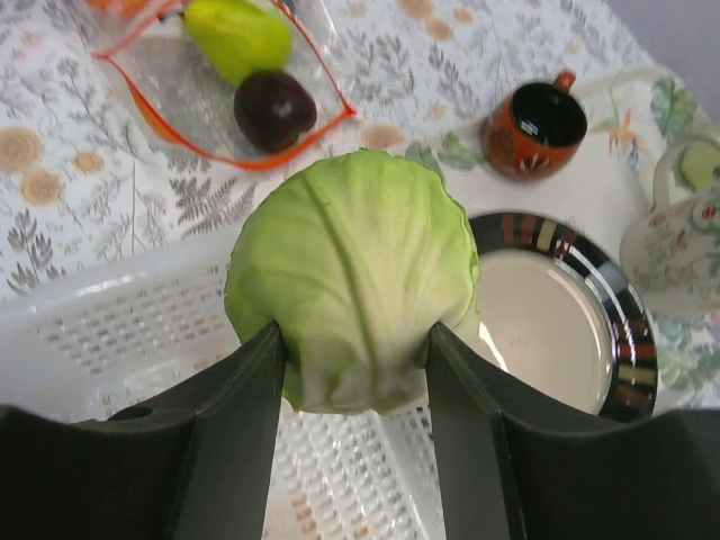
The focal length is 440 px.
(1) Determine the distance from the spot at column 404, row 341 to the spot at column 622, row 298. I need it in inches.
Solution: Approximately 12.7 in.
(2) what is distance of the spot at column 161, row 260 to the camera
I need it in inches.
Solution: That's 9.5 in.
(3) Range to the spot at column 404, row 341? I need it in inches.
Solution: Approximately 5.3 in.
